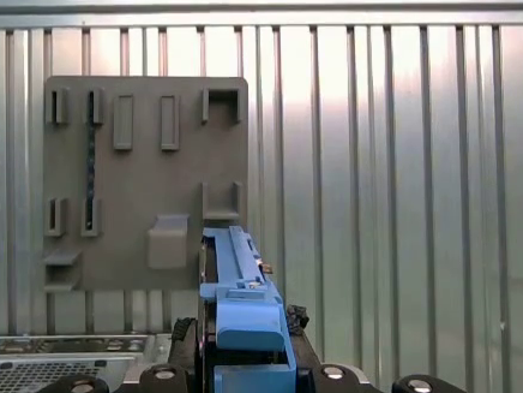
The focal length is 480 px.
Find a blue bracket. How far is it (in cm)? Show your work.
Location: (251, 321)
Edges: (216, 329), (285, 321)
Size in pixels = √((285 - 216)² + (329 - 321)²) = 69 px
Actual size ≈ 1.8 cm
Distance from the camera = focal length · actual size / size in pixels = 480 · 1.8 / 69 = 12.5 cm
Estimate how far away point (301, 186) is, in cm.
49.6
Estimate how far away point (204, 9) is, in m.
0.498
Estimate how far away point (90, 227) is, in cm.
46.7
